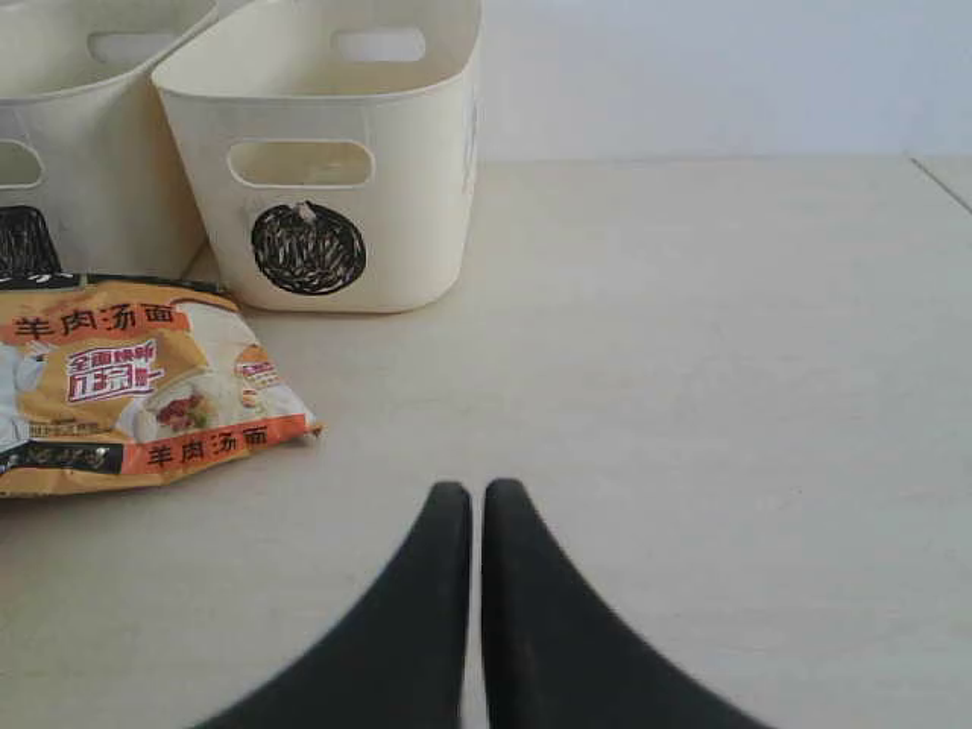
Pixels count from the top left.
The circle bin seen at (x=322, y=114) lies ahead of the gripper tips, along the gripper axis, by 30.5 centimeters.
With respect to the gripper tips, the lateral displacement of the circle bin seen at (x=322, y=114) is 7.9 centimeters left.
